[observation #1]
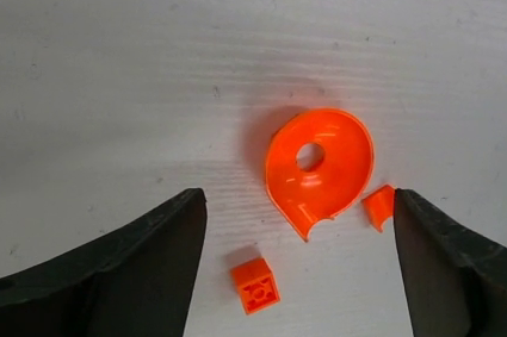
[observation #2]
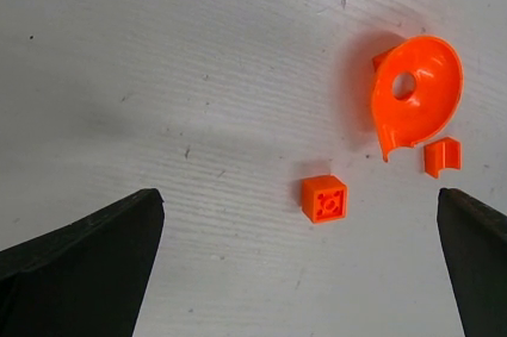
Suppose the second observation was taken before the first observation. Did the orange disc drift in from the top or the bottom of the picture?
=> the top
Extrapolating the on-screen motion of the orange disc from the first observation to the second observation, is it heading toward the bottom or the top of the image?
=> the top
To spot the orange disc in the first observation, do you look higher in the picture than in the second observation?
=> no
